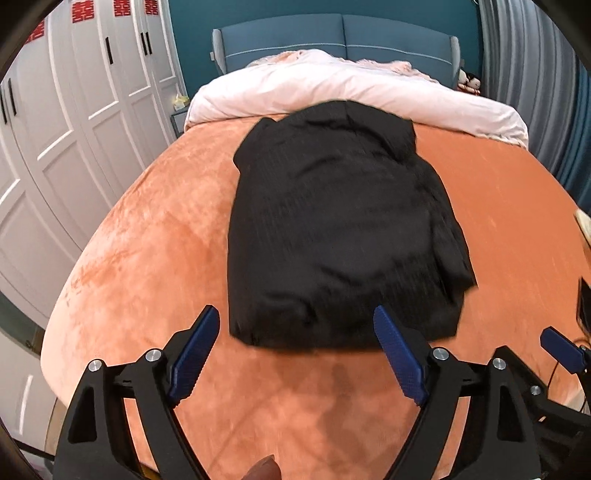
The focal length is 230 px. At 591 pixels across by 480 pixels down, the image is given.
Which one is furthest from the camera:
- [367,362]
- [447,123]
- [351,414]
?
[447,123]

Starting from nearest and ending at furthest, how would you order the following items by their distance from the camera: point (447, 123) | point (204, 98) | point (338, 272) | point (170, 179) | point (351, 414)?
point (338, 272), point (351, 414), point (170, 179), point (447, 123), point (204, 98)

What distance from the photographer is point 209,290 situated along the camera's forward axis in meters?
0.332

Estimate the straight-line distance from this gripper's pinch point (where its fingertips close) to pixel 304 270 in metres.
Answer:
0.054

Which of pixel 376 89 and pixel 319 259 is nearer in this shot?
pixel 319 259

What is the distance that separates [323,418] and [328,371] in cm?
5.9

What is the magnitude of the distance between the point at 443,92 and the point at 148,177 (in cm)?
122.8

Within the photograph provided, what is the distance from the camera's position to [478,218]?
381 mm

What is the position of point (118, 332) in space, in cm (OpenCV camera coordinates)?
(-29.9, 14.1, 28.7)

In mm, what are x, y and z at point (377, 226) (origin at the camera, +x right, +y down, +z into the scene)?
(68, -19, 181)

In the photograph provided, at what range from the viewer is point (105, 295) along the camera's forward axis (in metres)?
0.337

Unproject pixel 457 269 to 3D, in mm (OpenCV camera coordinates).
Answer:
(133, 16, 154)

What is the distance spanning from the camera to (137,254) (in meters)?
0.400

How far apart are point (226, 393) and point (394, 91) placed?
1052mm

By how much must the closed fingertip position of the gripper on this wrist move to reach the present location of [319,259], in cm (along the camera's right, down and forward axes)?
(1.9, -2.7, 4.9)

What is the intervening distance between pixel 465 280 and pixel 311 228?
14.3 cm

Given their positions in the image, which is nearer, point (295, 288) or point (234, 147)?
point (295, 288)

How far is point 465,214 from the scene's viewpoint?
391 mm

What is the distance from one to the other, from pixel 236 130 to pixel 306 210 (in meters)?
0.761

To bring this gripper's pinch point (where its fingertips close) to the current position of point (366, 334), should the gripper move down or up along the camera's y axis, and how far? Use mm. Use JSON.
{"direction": "down", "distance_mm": 49}

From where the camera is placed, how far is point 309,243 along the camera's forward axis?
0.189 metres

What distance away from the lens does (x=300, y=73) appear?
768 mm

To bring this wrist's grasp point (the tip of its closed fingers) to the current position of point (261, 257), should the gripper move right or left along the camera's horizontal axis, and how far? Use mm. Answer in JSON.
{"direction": "left", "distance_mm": 29}

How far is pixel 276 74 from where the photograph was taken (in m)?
0.790

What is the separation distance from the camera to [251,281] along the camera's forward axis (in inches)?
7.72

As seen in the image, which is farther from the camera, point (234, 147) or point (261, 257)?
point (234, 147)

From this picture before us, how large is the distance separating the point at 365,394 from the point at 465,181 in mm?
575
